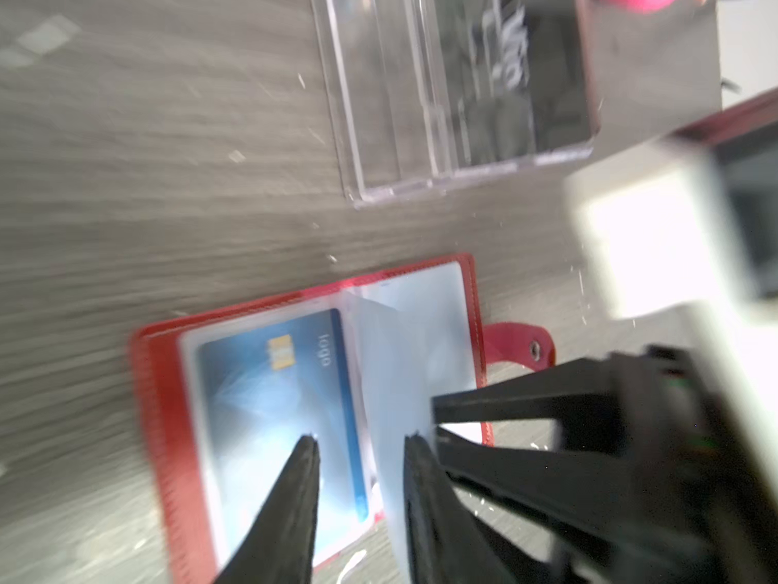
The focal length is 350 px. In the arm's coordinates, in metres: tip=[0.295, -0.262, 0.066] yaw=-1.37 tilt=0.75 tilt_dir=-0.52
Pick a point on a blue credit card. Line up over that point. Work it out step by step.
Blue credit card: pixel (280, 394)
Going straight down, the gripper lands at: (284, 410)
Offset right in the picture ≈ -0.002 m
Offset up in the picture ≈ 0.006 m
Picture right, in the arm's axes = (cos(yaw), sin(yaw)) = (cos(-1.37), sin(-1.37)) = (0.199, -0.980)
Picture up, in the arm's axes = (-sin(yaw), cos(yaw)) = (0.980, 0.199)
Move = offset right * picture right + offset up * picture up = -0.002 * (0.199, -0.980) + 0.006 * (0.980, 0.199) = (0.005, 0.003) m
Target = tip + move = (0.295, -0.262) + (0.005, 0.003) = (0.300, -0.259) m
Length of the move = sqrt(0.005^2 + 0.003^2) = 0.006 m
Lined up before moving (within 0.02 m)? 0.006 < 0.02, so yes
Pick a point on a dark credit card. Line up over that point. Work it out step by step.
Dark credit card: pixel (510, 62)
Going straight down, the gripper lands at: (284, 410)
Offset right in the picture ≈ 0.077 m
Offset up in the picture ≈ 0.132 m
Picture right, in the arm's axes = (cos(yaw), sin(yaw)) = (cos(-1.37), sin(-1.37)) = (0.199, -0.980)
Picture up, in the arm's axes = (-sin(yaw), cos(yaw)) = (0.980, 0.199)
Move = offset right * picture right + offset up * picture up = 0.077 * (0.199, -0.980) + 0.132 * (0.980, 0.199) = (0.145, -0.049) m
Target = tip + move = (0.295, -0.262) + (0.145, -0.049) = (0.440, -0.311) m
Length of the move = sqrt(0.145^2 + (-0.049)^2) = 0.153 m
Lined up before moving (within 0.02 m)? 0.153 >= 0.02, so no
